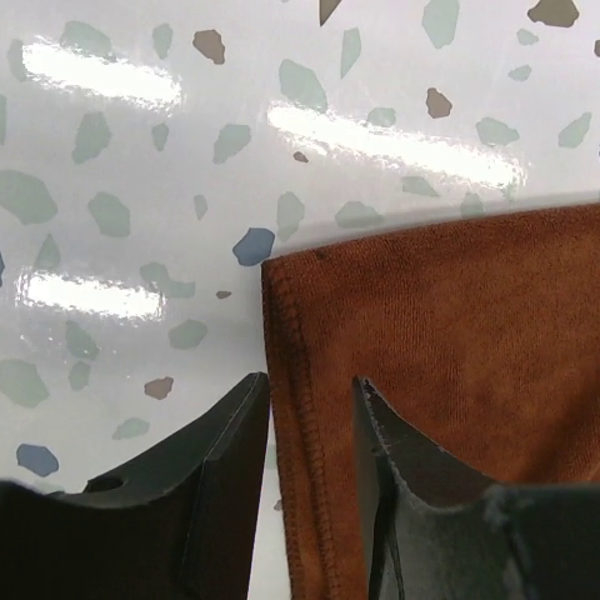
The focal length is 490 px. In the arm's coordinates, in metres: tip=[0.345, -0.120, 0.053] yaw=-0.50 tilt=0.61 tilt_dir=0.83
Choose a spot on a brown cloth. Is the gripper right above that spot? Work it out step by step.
Brown cloth: pixel (550, 343)
Going straight down, the gripper lands at: (298, 351)
Error right in the picture ≈ 0.104 m
Error up in the picture ≈ -0.005 m
Picture right, in the arm's axes = (cos(yaw), sin(yaw)) = (cos(-0.50), sin(-0.50)) = (0.878, -0.479)
Picture up, in the arm's axes = (-sin(yaw), cos(yaw)) = (0.479, 0.878)
Move = error right × picture right + error up × picture up = 0.104 × (0.878, -0.479) + (-0.005) × (0.479, 0.878) = (0.089, -0.054) m
New position = tip + move = (0.345, -0.120) + (0.089, -0.054) = (0.434, -0.174) m
Length of the move = √(0.089² + (-0.054)²) = 0.104 m
Lined up (within 0.02 m)? 0.104 ≥ 0.02, so no
